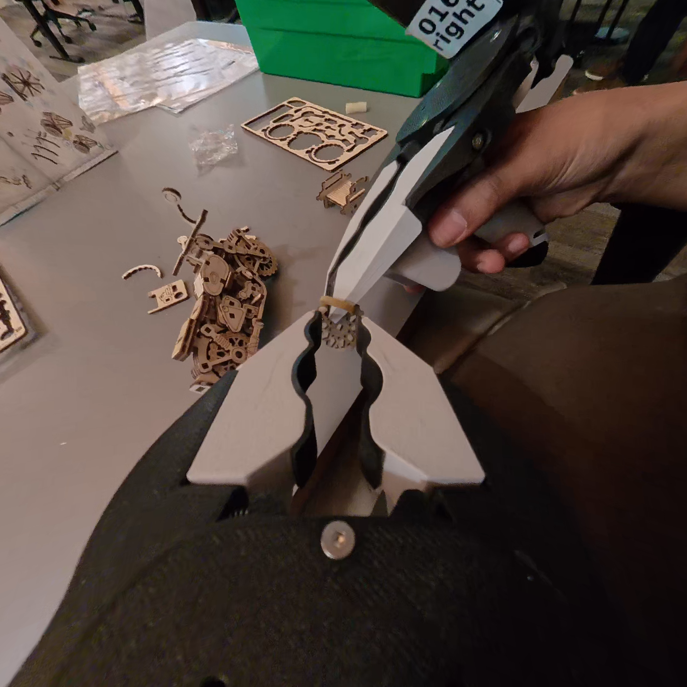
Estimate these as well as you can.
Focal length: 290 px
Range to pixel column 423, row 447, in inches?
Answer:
2.8 in.
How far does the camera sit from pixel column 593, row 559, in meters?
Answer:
0.093 m.
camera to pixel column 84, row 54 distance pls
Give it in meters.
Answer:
2.941 m.
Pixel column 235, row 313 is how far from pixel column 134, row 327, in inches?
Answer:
4.1 in.
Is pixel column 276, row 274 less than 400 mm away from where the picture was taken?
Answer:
Yes.
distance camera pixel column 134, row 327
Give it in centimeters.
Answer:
22.3 cm.
